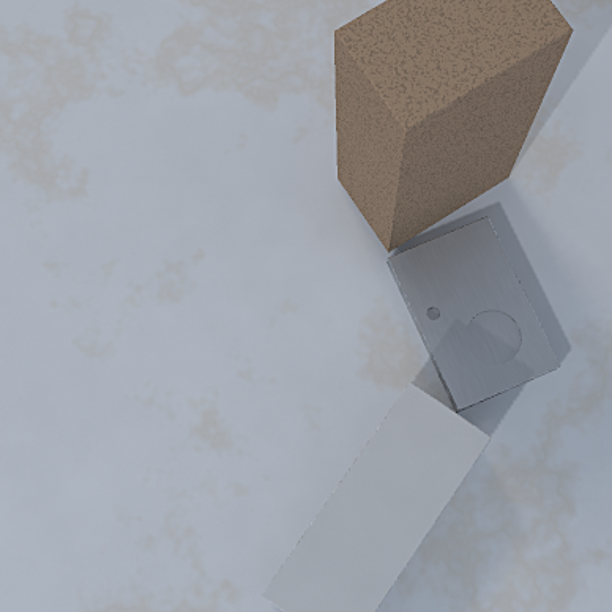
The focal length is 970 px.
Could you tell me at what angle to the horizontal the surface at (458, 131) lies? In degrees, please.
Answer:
about 90°
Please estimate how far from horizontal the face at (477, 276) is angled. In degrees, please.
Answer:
about 0°
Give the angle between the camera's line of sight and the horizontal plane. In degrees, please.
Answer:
about 76°
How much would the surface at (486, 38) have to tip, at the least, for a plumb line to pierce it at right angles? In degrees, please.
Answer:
about 0°
